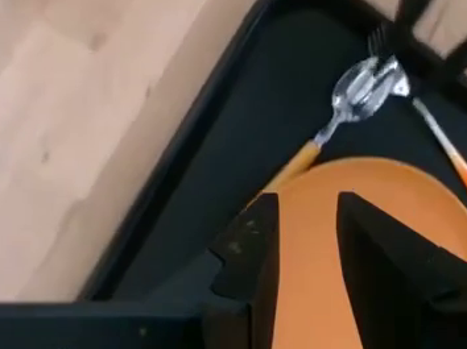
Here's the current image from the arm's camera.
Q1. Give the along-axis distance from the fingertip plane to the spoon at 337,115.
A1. About 25.1 cm.

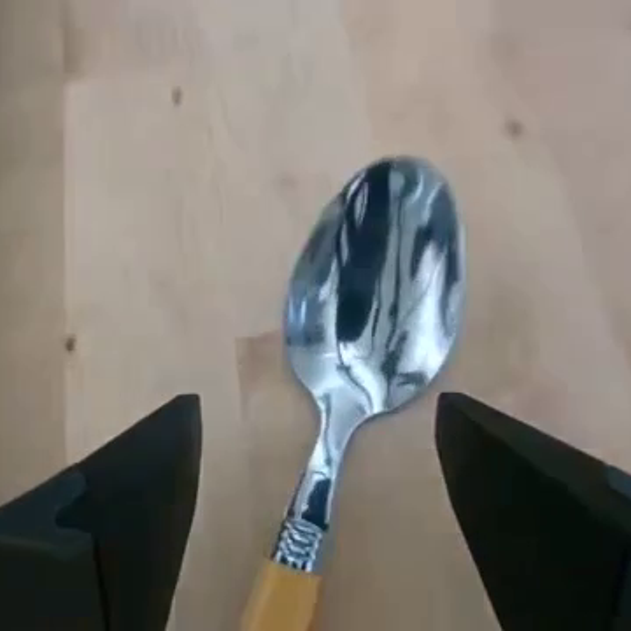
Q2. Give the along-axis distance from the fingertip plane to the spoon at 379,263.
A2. About 3.2 cm.

